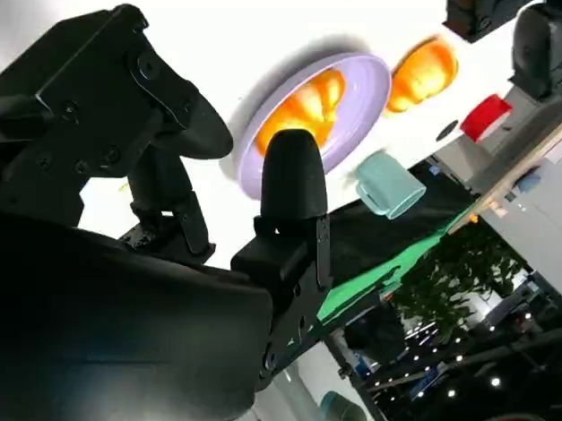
- point (346, 288) distance from lens: 1.03 metres
- point (309, 371) z-depth: 1.86 metres
- point (531, 391) depth (from camera): 4.12 metres
- point (438, 298) depth (from camera): 3.96 metres
